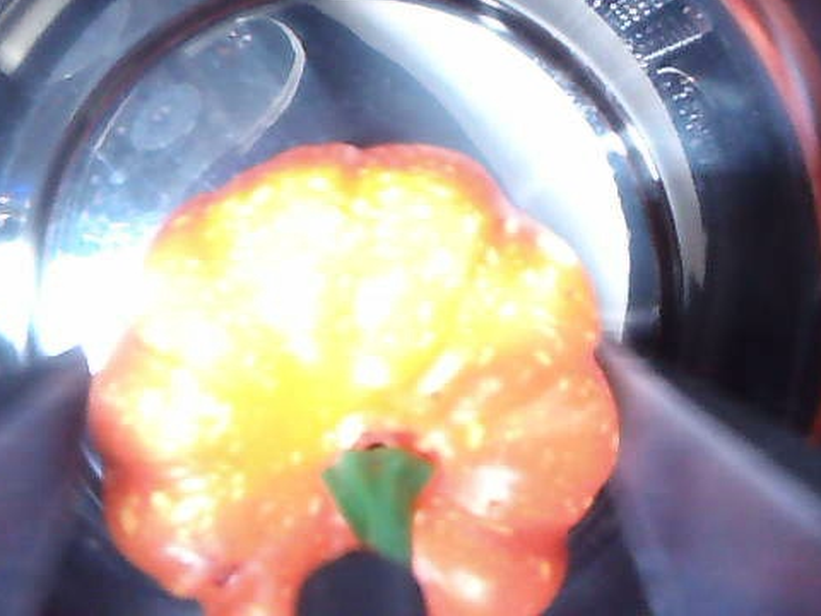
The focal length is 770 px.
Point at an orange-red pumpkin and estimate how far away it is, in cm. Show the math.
Location: (353, 291)
Edge pixels: (93, 379), (606, 379)
Apparent size = 606 - 93 = 513 px
Real size ≈ 6.6 cm
Distance from the camera = focal length * real size / apparent size = 770 * 6.6 / 513 = 9.9 cm
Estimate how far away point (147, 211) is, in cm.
16.9
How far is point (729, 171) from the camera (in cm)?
15.7
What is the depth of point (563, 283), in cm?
10.2
